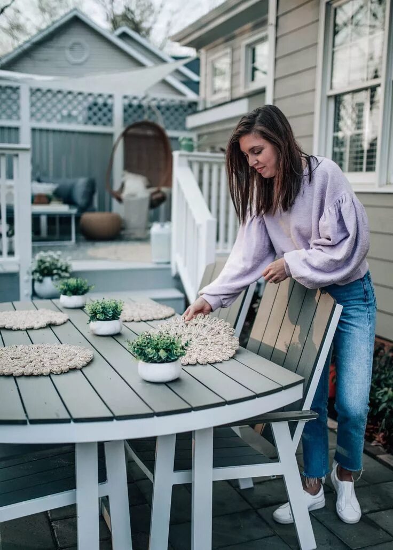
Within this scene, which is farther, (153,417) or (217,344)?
(217,344)

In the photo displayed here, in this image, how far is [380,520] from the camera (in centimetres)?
221

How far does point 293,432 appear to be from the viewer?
2.01 m

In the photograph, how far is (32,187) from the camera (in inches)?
318

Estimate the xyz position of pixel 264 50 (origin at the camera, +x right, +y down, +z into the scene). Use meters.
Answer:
(0.89, -2.94, 7.17)

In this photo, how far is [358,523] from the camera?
218 cm

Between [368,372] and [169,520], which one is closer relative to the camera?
[169,520]

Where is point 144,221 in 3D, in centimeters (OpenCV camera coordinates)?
(-73, -76, 780)

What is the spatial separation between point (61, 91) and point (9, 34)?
4.68m

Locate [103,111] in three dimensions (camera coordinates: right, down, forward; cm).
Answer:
(-160, -280, 937)

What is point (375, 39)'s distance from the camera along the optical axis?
379 cm

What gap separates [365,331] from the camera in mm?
2061

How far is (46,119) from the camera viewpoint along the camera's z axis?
30.5 ft

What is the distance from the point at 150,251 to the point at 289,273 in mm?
4462

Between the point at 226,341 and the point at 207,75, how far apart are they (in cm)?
739

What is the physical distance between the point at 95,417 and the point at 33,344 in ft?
2.43

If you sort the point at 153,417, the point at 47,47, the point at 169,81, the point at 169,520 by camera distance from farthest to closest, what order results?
the point at 47,47
the point at 169,81
the point at 169,520
the point at 153,417

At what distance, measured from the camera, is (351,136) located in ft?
13.3

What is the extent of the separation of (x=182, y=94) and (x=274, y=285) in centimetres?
1053

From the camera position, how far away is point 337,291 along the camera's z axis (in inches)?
82.0

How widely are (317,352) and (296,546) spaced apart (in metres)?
0.74

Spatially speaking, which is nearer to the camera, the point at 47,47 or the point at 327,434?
the point at 327,434

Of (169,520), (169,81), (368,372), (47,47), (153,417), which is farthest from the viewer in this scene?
(47,47)
